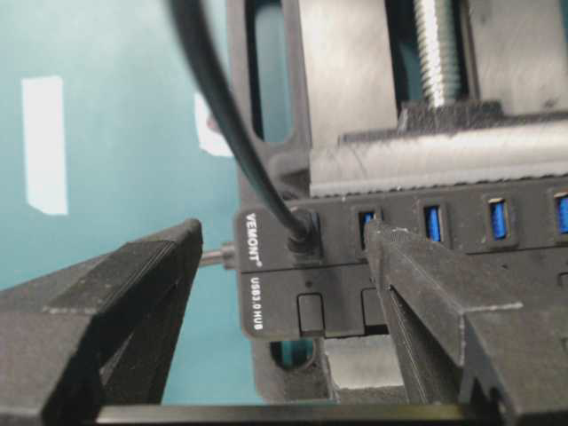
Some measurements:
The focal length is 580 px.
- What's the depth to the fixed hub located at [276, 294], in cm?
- 18.7 centimeters.
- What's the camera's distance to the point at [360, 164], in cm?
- 19.1 centimeters.
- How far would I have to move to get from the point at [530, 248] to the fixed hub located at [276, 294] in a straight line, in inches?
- 3.2 inches.
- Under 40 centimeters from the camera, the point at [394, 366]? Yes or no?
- Yes.
